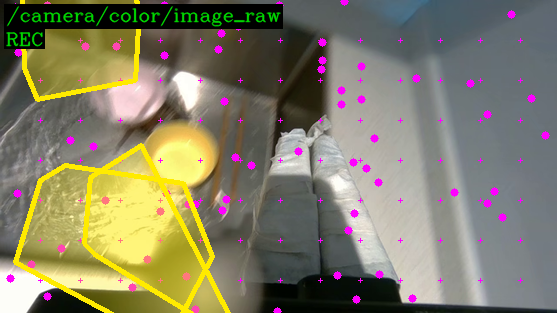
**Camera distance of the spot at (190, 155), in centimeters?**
The depth of the spot at (190, 155) is 53.5 centimetres.

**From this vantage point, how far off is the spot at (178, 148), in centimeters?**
The depth of the spot at (178, 148) is 53.2 centimetres.

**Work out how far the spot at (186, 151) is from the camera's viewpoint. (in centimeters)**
The spot at (186, 151) sits 53.5 centimetres from the camera.

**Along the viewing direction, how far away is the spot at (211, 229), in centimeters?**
The camera is separated from the spot at (211, 229) by 49.7 centimetres.

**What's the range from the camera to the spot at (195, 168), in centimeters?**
The spot at (195, 168) lies at roughly 53.0 centimetres from the camera.

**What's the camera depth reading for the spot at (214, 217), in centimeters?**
The spot at (214, 217) has a depth from the camera of 50.6 centimetres.

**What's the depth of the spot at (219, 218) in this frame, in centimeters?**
Relative to the camera, the spot at (219, 218) sits at a depth of 50.8 centimetres.

